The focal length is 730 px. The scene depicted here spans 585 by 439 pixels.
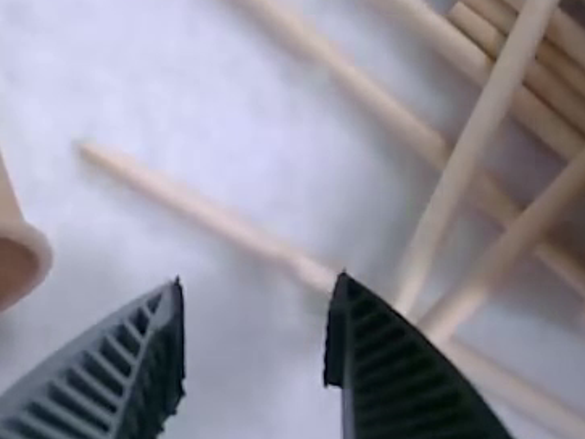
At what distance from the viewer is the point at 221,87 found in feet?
0.491

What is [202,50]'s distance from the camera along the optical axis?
151 millimetres

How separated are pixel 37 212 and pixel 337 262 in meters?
0.062

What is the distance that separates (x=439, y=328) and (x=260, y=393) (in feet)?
0.119

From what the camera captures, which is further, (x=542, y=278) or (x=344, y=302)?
(x=542, y=278)

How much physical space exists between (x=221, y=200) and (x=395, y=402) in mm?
62

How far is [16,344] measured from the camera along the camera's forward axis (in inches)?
5.64

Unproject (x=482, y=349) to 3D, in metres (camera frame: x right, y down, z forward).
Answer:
(0.036, 0.024, 0.145)

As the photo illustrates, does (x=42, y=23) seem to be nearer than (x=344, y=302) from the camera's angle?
No

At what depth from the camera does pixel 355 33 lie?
151 mm

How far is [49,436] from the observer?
9.0 centimetres

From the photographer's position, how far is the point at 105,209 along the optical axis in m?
0.146

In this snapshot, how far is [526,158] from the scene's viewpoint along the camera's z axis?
14.8 centimetres

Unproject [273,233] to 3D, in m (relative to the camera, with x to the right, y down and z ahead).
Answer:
(-0.004, 0.003, 0.146)

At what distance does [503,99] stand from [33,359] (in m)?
0.106

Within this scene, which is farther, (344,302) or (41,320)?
(41,320)

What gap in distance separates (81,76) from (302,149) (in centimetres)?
4.9

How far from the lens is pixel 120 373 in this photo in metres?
0.102

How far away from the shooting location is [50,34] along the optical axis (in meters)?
0.151

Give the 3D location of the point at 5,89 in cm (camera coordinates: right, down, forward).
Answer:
(-6.1, -2.8, 14.9)

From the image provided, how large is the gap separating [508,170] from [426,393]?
0.063m
